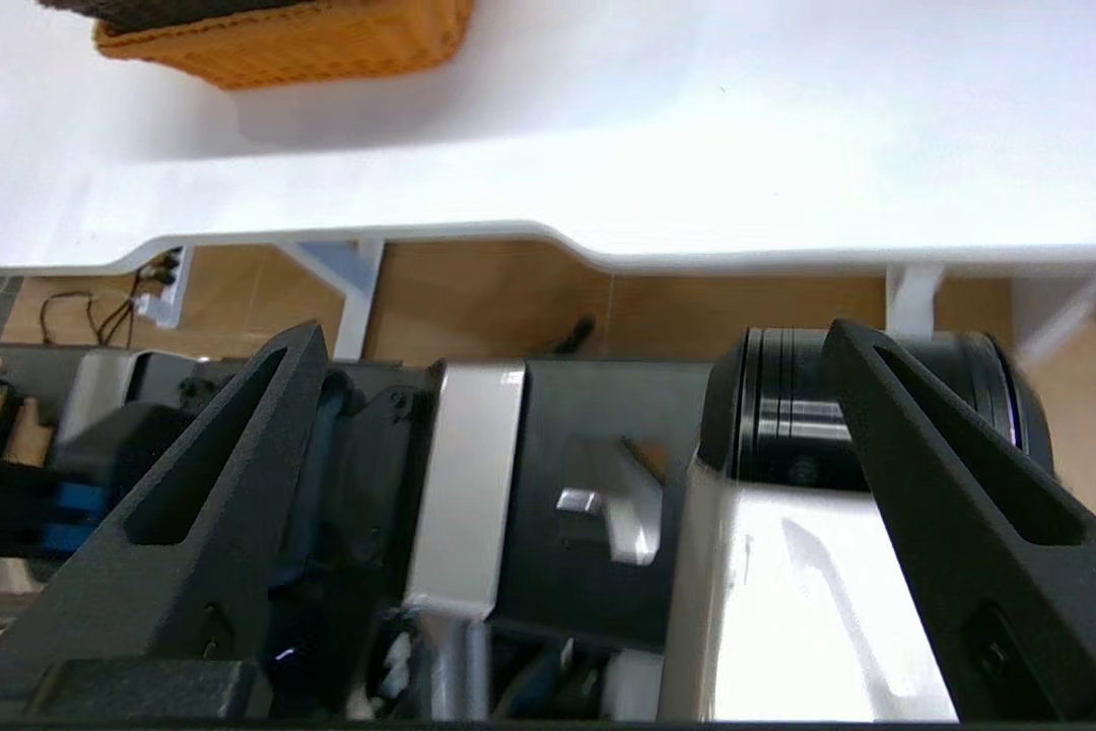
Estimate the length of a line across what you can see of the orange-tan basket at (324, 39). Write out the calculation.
True size ≈ 25.1 cm
Opposite edges: (121, 58), (465, 27)
Size in the image = √((465 − 121)² + (58 − 27)²) = 345 px
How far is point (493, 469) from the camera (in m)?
0.346
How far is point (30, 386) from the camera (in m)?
0.512
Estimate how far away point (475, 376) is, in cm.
36.7
